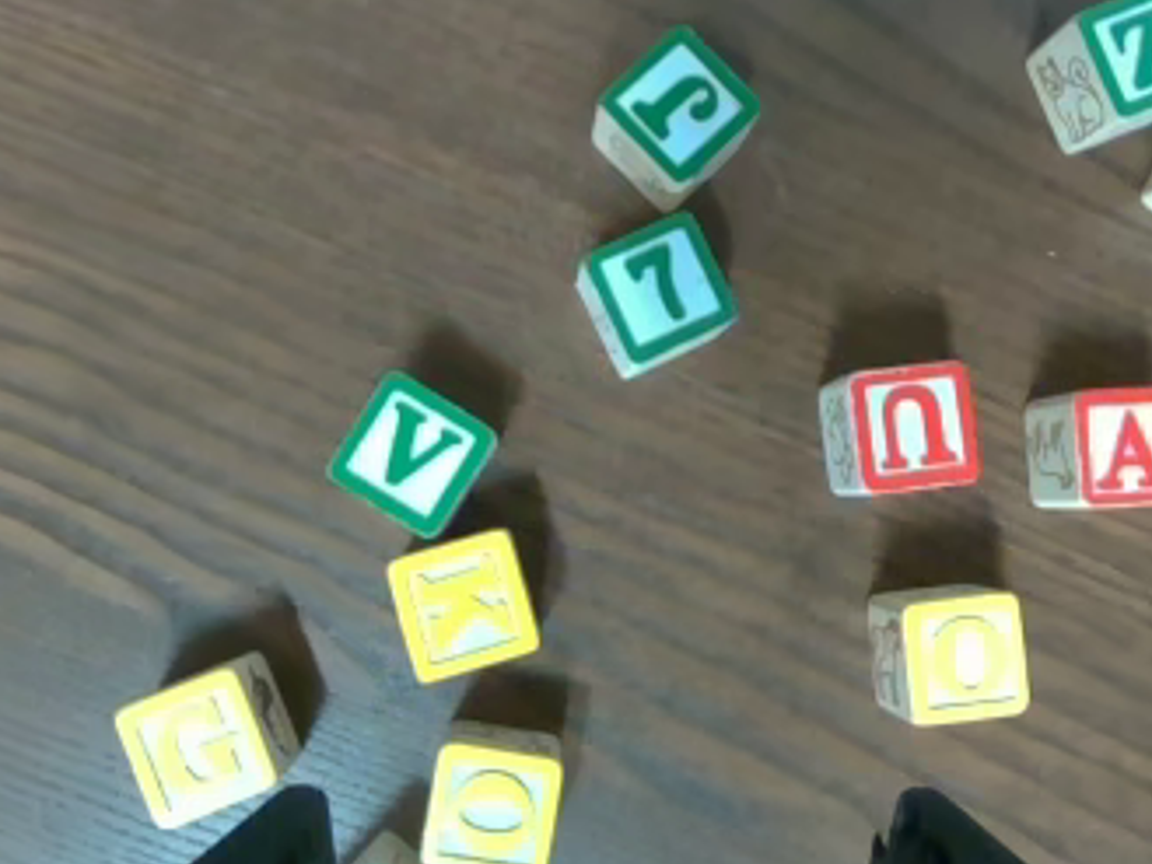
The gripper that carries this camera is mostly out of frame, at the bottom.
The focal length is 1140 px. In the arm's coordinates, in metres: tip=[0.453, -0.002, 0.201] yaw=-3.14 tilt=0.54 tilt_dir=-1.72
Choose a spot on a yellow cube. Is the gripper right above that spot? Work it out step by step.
Yellow cube: at (456, 585)
Where the gripper would land: (526, 650)
Error right in the picture ≈ -0.017 m
Error up in the picture ≈ 0.015 m
Picture right, in the arm's axes = (cos(yaw), sin(yaw)) = (cos(-3.14), sin(-3.14)) = (-1.000, -0.002)
Picture up, in the arm's axes = (-sin(yaw), cos(yaw)) = (0.002, -1.000)
Move = error right · picture right + error up · picture up = -0.017 · (-1.000, -0.002) + 0.015 · (0.002, -1.000) = (0.017, -0.015) m
Goal = tip + move = (0.453, -0.002) + (0.017, -0.015) = (0.470, -0.017) m
Length of the move = √(0.017² + (-0.015)²) = 0.023 m
Lined up (within 0.02 m)? 0.023 ≥ 0.02, so no
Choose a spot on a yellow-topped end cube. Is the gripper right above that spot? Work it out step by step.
Yellow-topped end cube: at (495, 795)
Where the gripper would land: (526, 650)
Error right in the picture ≈ -0.007 m
Error up in the picture ≈ -0.034 m
Picture right, in the arm's axes = (cos(yaw), sin(yaw)) = (cos(-3.14), sin(-3.14)) = (-1.000, -0.002)
Picture up, in the arm's axes = (-sin(yaw), cos(yaw)) = (0.002, -1.000)
Move = error right · picture right + error up · picture up = -0.007 · (-1.000, -0.002) + (-0.034) · (0.002, -1.000) = (0.007, 0.034) m
Goal = tip + move = (0.453, -0.002) + (0.007, 0.034) = (0.460, 0.032) m
Length of the move = √(0.007² + 0.034²) = 0.035 m
Lined up (within 0.02 m)? 0.035 ≥ 0.02, so no
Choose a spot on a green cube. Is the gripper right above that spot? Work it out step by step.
Green cube: at (418, 449)
Where the gripper would land: (526, 650)
Error right in the picture ≈ -0.027 m
Error up in the picture ≈ 0.047 m
Picture right, in the arm's axes = (cos(yaw), sin(yaw)) = (cos(-3.14), sin(-3.14)) = (-1.000, -0.002)
Picture up, in the arm's axes = (-sin(yaw), cos(yaw)) = (0.002, -1.000)
Move = error right · picture right + error up · picture up = -0.027 · (-1.000, -0.002) + 0.047 · (0.002, -1.000) = (0.027, -0.047) m
Goal = tip + move = (0.453, -0.002) + (0.027, -0.047) = (0.480, -0.049) m
Length of the move = √(0.027² + (-0.047)²) = 0.054 m
Lined up (within 0.02 m)? 0.054 ≥ 0.02, so no
